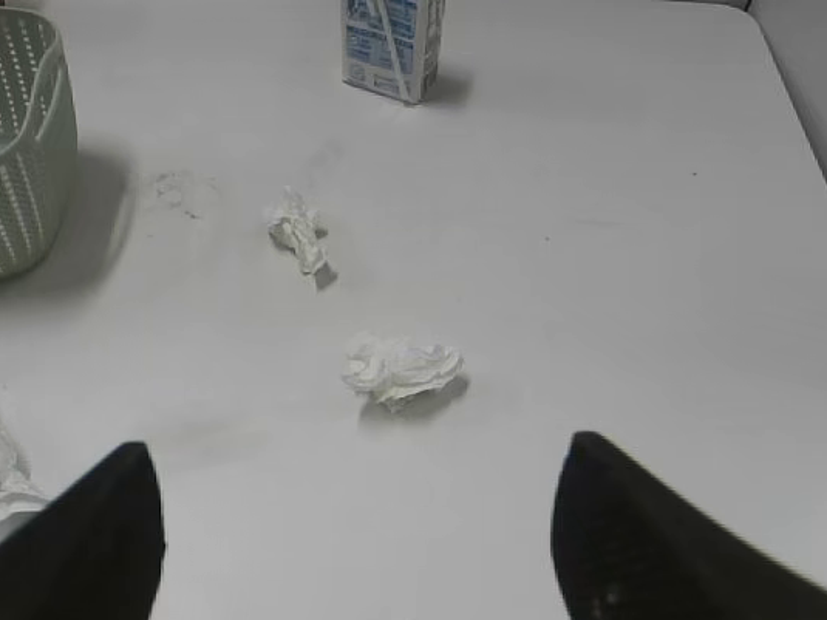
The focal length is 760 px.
In the photo, the crumpled wad is found to the right of the gripper.
